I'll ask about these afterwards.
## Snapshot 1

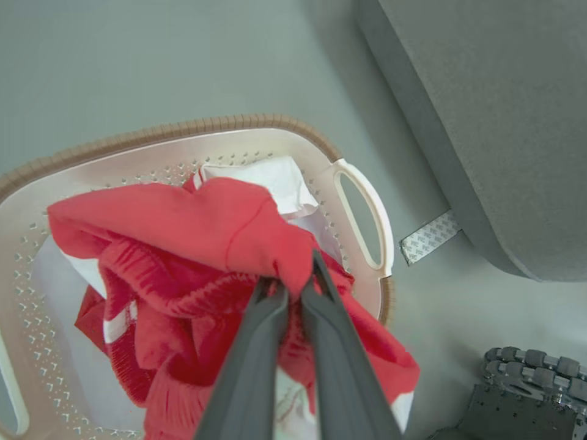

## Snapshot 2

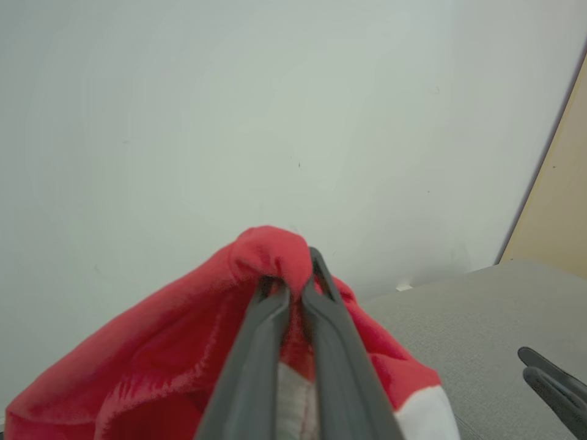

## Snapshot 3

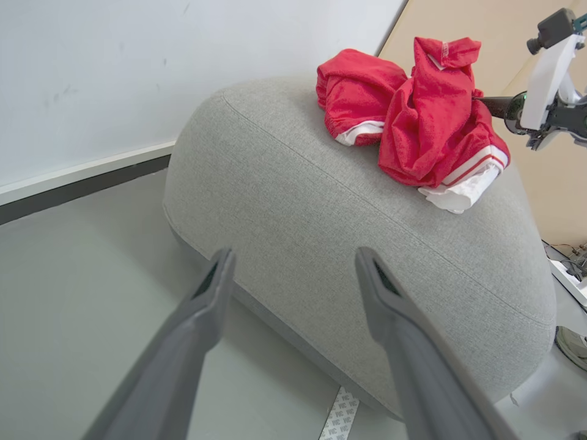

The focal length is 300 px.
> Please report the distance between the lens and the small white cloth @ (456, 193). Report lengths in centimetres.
32 centimeters.
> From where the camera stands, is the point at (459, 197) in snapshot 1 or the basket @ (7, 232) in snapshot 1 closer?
The basket @ (7, 232) in snapshot 1.
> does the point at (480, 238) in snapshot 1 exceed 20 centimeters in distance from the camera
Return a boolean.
True
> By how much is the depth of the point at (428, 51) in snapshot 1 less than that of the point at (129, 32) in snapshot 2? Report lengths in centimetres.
8 centimeters.
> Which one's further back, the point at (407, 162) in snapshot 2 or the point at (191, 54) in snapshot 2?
The point at (407, 162) in snapshot 2.
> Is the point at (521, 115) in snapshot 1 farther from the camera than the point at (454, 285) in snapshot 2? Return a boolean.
False
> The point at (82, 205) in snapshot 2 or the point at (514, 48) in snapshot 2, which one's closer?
The point at (82, 205) in snapshot 2.
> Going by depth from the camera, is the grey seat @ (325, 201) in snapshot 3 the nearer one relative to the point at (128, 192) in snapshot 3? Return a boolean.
True
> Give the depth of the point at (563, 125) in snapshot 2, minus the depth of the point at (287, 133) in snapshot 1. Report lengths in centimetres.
100 centimeters.
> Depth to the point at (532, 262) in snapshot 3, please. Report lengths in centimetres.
36 centimeters.
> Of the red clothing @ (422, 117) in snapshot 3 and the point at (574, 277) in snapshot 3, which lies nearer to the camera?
The red clothing @ (422, 117) in snapshot 3.
